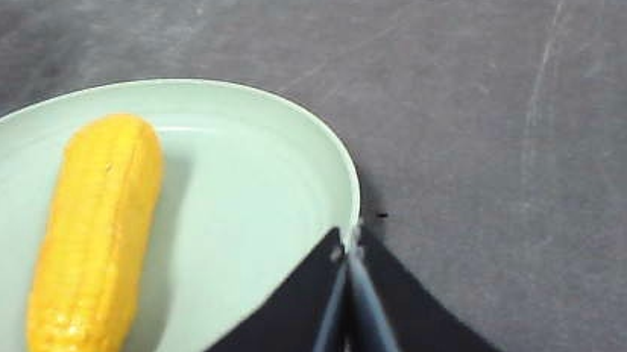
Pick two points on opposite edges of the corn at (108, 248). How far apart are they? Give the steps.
Actual size ≈ 3.6 cm
Edge pixels: (45, 236), (144, 255)
Size in pixels = √((144 - 45)² + (255 - 236)²) = 101 px
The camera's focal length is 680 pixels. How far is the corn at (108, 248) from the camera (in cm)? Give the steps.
Distance from the camera = focal length · actual size / size in pixels = 680 · 3.6 / 101 = 24.2 cm
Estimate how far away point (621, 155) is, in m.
0.344
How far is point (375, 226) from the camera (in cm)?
30.6
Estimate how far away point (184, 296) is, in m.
0.270
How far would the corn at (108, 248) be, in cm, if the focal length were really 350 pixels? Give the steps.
Distance from the camera = focal length · actual size / size in pixels = 350 · 3.6 / 101 = 12.5 cm
